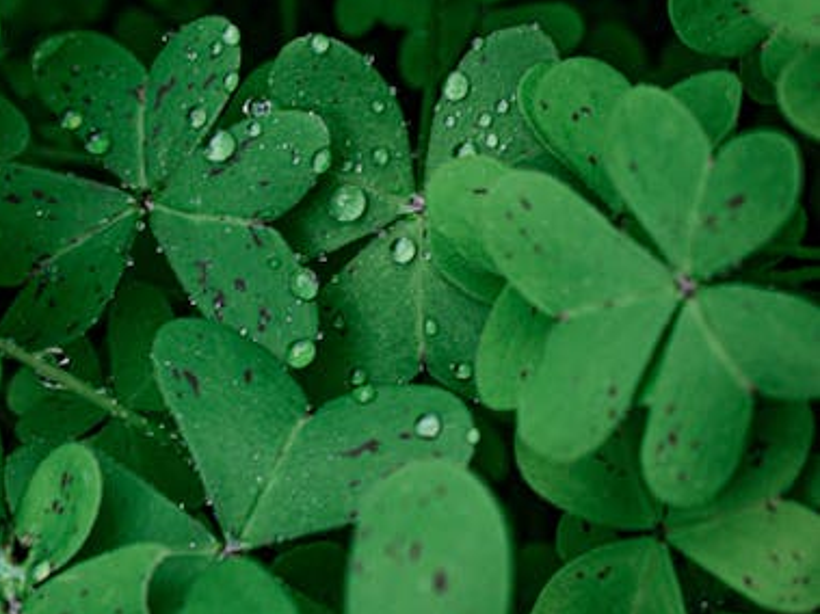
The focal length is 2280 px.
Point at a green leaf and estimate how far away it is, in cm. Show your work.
Position in the image: (291, 435)
Endpoints: (167, 403), (466, 457)
Apparent size = sqrt((466 - 167)^2 + (457 - 403)^2) = 304 px
True size ≈ 2.5 cm
Distance = focal length * true size / apparent size = 2280 * 2.5 / 304 = 18.8 cm
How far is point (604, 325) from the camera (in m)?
0.180
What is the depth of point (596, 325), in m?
0.180
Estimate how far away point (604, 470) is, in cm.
19.1
